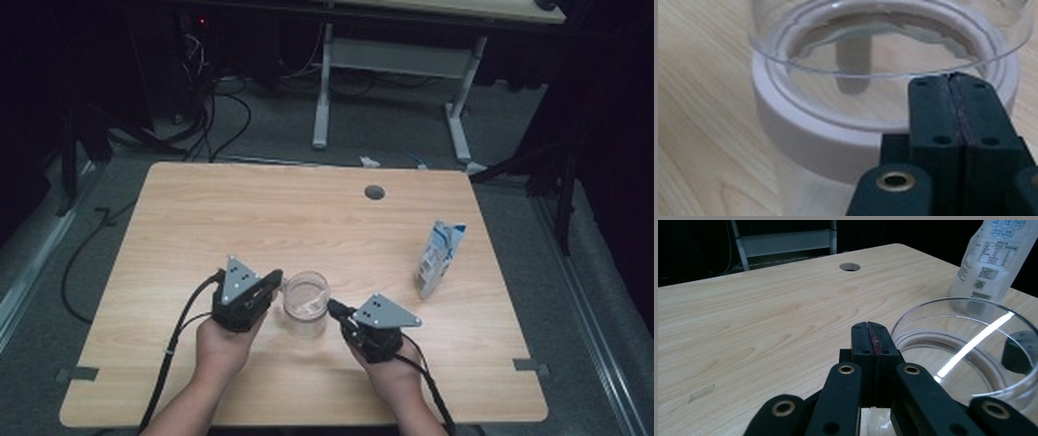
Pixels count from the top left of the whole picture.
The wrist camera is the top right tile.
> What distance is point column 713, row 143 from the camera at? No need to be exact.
24 centimetres
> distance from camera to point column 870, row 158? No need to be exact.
10 centimetres
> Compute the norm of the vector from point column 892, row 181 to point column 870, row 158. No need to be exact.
2 centimetres
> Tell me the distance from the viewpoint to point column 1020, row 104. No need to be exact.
25 centimetres
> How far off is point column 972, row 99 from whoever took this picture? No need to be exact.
9 centimetres
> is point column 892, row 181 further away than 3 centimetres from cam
Yep
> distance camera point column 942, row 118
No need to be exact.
9 centimetres
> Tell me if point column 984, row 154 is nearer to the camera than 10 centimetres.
Yep
